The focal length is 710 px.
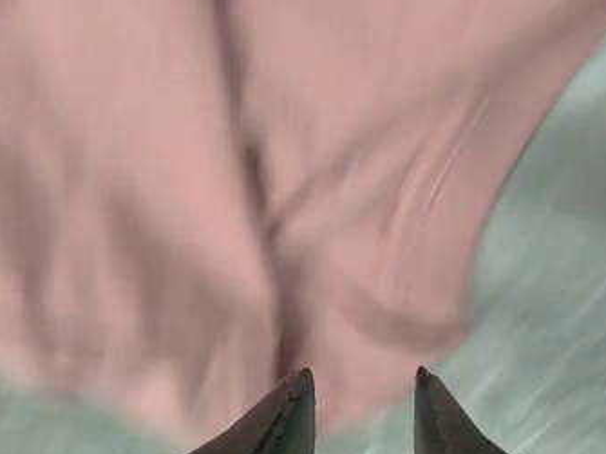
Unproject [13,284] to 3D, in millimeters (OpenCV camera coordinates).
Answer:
(-97, 20, 251)

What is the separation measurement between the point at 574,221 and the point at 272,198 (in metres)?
0.089

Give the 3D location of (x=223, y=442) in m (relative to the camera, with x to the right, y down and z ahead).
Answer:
(-0.012, 0.031, 0.103)

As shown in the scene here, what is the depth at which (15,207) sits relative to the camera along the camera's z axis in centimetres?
23.6

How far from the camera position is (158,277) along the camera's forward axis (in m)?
0.238

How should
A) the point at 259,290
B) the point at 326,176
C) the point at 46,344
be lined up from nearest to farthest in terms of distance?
the point at 326,176
the point at 259,290
the point at 46,344

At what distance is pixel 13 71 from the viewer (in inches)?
8.42

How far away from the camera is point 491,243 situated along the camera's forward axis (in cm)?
20.8

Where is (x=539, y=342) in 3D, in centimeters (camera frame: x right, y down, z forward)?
(7.6, 3.7, 22.0)

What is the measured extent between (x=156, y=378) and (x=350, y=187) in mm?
106

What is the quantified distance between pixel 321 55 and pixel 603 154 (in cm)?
8.1

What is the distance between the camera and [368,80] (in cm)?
19.4

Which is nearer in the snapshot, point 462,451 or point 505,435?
point 462,451

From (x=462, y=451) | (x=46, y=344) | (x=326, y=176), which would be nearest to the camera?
(x=462, y=451)

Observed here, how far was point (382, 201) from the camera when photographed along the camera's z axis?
209 mm

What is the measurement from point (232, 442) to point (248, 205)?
0.122 metres

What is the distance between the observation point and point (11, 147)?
226 mm

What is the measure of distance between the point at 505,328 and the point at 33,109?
0.511 ft

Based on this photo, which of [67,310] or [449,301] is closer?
[449,301]

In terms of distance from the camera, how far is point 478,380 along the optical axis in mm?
232

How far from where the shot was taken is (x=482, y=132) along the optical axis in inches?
7.61

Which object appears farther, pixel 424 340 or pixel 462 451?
pixel 424 340

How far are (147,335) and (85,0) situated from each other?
0.109m
